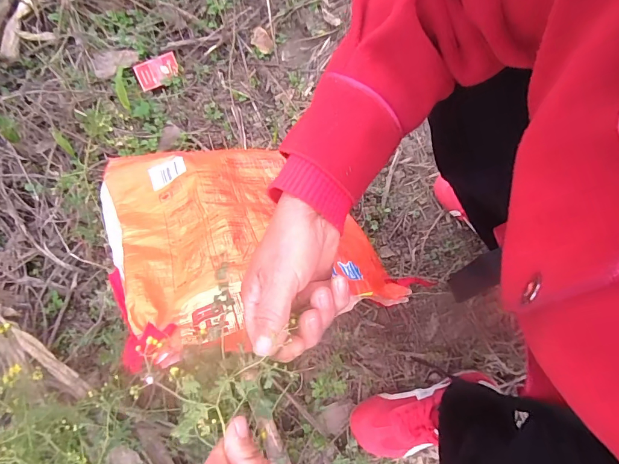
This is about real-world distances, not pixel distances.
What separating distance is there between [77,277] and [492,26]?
669 millimetres

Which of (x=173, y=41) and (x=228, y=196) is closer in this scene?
(x=228, y=196)

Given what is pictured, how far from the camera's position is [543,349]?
26.4cm

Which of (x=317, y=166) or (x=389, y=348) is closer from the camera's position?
(x=317, y=166)

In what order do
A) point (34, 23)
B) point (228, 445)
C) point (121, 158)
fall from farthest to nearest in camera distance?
point (34, 23)
point (121, 158)
point (228, 445)

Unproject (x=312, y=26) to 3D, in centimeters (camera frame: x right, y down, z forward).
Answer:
(0.3, -41.2, 78.0)

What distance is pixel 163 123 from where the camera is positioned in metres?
0.73

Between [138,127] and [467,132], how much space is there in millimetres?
592

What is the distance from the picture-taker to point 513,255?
31.1cm

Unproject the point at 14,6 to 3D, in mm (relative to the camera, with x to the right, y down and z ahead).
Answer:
(-580, -444, 704)

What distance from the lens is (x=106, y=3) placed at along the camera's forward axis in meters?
0.74

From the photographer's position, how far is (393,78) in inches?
11.48

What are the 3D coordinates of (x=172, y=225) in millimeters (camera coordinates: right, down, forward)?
(-185, -9, 505)

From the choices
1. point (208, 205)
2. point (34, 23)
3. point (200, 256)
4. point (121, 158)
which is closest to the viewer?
point (200, 256)

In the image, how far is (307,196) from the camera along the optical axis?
0.915ft

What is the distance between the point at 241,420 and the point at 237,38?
0.71 meters

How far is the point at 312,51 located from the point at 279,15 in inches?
3.94

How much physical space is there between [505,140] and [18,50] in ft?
2.83

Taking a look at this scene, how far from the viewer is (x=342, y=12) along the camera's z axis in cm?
79.2

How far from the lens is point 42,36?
0.71 meters

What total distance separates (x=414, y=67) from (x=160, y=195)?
0.39 m

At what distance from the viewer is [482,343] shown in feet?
2.22

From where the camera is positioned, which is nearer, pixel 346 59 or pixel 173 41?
pixel 346 59
